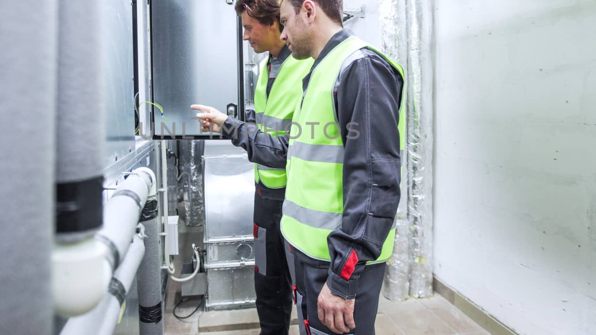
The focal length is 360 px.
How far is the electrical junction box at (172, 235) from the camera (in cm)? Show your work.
Endpoints: (172, 215), (172, 255)
Real size ≈ 21.0 cm
Size in pixels = 255 − 215 = 40 px
Depth = focal length × real size / size in pixels = 360 × 21.0 / 40 = 189.0 cm
